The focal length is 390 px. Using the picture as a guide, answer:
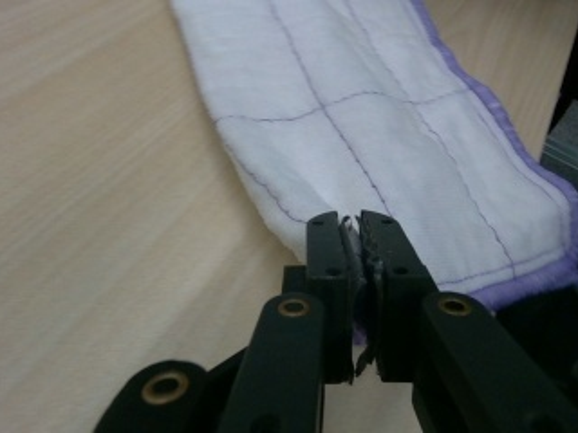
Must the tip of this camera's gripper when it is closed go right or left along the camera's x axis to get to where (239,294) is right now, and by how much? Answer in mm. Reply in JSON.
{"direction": "left", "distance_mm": 33}

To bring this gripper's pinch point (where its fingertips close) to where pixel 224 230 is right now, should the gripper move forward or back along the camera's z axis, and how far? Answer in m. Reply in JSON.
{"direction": "forward", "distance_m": 0.022}

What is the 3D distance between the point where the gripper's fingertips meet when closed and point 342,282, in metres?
0.038

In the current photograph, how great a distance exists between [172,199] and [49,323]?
2.00 inches

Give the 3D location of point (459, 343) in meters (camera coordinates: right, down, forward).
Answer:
(0.026, 0.020, 0.058)

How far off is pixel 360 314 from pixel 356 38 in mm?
151

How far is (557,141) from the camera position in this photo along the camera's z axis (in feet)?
3.701

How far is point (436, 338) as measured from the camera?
0.202ft

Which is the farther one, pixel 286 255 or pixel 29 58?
pixel 29 58

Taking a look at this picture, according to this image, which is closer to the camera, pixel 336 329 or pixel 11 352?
pixel 336 329

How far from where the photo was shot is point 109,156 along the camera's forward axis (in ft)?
0.470

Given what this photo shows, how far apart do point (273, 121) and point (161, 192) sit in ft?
0.164

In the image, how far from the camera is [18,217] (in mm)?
127

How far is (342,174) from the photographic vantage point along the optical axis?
0.136 m

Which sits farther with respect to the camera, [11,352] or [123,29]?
[123,29]

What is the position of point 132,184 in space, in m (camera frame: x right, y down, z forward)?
(-0.053, -0.011, 0.139)

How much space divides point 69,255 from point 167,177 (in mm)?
39

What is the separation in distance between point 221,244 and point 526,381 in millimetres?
98

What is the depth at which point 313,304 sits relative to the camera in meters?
0.071

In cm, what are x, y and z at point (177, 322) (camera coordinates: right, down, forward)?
(-3.2, 3.1, 11.6)

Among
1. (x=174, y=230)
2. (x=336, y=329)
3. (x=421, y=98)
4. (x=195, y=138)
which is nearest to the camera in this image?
(x=336, y=329)

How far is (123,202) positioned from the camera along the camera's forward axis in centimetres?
13.5

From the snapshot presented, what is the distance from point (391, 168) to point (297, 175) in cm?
3.6

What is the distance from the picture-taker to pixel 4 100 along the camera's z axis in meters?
0.150

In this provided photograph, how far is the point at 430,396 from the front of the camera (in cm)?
6.6

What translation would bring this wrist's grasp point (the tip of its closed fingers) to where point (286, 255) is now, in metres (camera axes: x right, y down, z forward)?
(-0.019, 0.004, 0.009)

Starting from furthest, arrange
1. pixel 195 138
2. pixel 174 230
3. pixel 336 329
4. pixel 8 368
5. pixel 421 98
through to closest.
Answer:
pixel 421 98, pixel 195 138, pixel 174 230, pixel 8 368, pixel 336 329
